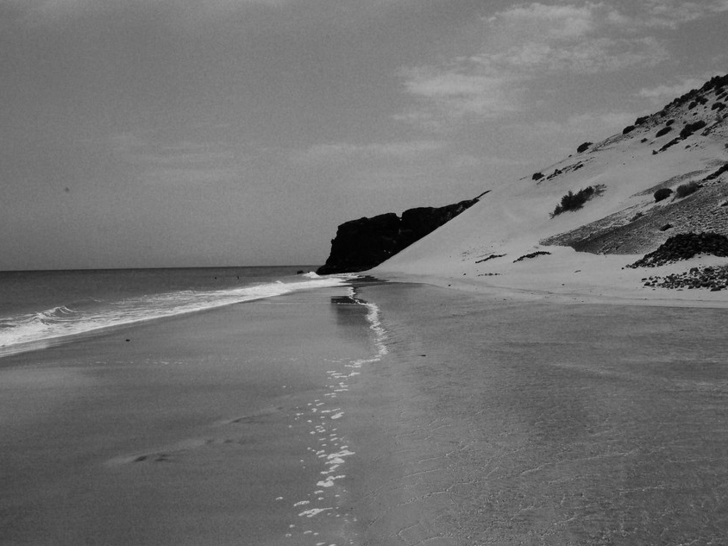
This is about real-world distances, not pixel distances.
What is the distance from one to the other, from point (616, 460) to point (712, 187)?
2516 centimetres

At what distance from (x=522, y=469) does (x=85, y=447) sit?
3408 mm

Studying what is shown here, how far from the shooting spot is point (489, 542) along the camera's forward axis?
2.34 meters

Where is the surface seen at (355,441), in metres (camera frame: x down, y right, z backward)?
(1.33, -0.06, -3.93)

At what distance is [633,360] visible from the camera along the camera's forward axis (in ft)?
19.2

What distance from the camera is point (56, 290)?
46327mm

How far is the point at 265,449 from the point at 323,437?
485 millimetres

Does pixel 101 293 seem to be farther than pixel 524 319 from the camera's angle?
Yes

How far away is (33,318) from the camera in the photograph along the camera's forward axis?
18023 mm

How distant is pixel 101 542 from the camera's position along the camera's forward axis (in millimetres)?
2583

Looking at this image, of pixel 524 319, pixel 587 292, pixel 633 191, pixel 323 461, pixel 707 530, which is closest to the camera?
pixel 707 530

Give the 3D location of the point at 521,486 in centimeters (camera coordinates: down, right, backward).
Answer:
(124, 92, -286)

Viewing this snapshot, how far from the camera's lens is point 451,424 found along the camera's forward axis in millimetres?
4039

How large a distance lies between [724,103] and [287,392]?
46519mm

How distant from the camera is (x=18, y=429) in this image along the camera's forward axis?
4636 mm

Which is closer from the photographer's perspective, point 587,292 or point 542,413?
point 542,413

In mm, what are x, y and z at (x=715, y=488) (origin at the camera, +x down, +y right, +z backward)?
(1186, 1934, -2662)

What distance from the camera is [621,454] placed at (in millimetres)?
3190

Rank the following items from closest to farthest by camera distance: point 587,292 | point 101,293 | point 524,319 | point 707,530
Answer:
point 707,530 < point 524,319 < point 587,292 < point 101,293

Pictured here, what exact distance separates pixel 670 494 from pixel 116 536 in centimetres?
296

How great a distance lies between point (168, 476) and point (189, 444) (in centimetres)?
63

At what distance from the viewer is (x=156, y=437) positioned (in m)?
4.25

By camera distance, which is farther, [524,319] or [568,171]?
[568,171]
